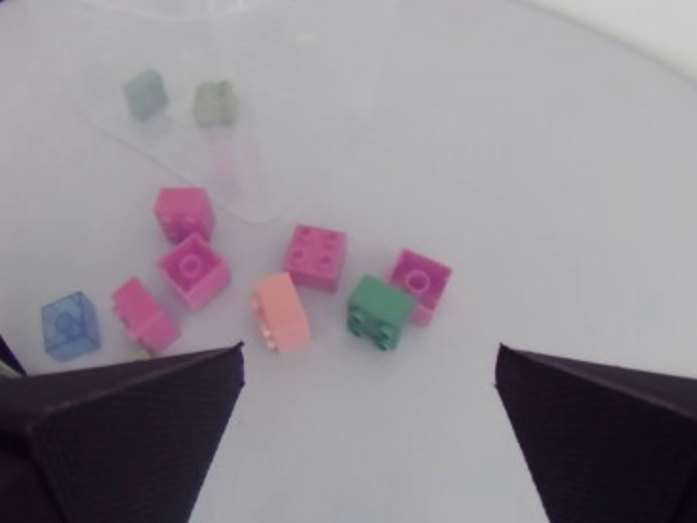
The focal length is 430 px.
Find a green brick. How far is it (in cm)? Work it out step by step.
Location: (381, 305)
Edges: (348, 299), (403, 325)
Span in the image = √((403 − 348)² + (325 − 299)²) = 61 px
Real span ≈ 3.1 cm
Depth = focal length × real span ÷ span in the image = 430 × 3.1 ÷ 61 = 21.9 cm
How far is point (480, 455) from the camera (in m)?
0.205
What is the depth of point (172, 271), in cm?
23.4
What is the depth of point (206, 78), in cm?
16.9
